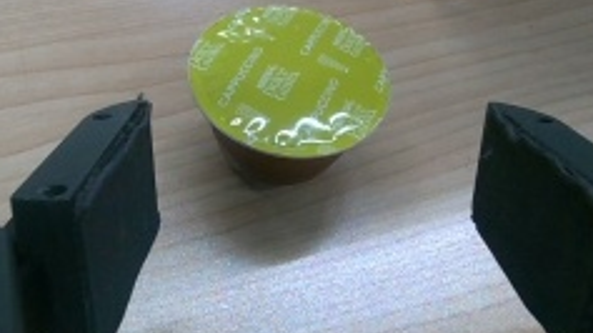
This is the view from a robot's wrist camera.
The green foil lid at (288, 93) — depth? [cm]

13.7

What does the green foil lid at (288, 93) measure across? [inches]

2.0

